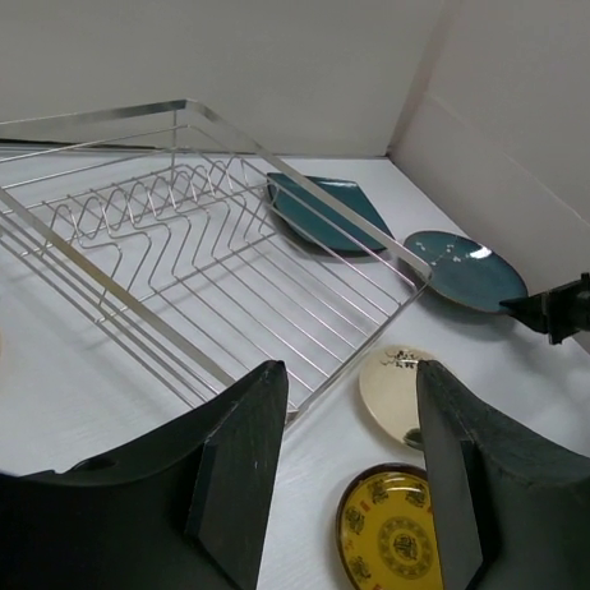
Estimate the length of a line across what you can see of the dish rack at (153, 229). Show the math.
Actual span ≈ 50.8 cm
Edge pixels: (9, 122), (349, 363)
Span in pixels = sqrt((349 - 9)^2 + (363 - 122)^2) = 417 px
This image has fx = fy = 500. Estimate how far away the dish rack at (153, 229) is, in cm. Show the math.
Distance = focal length * actual span / span in pixels = 500 * 50.8 / 417 = 60.9 cm
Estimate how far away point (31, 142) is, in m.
0.640
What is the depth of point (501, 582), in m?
0.066
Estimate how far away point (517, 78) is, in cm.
84.5
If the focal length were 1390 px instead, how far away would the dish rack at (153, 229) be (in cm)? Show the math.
Distance = focal length * actual span / span in pixels = 1390 * 50.8 / 417 = 169.3 cm
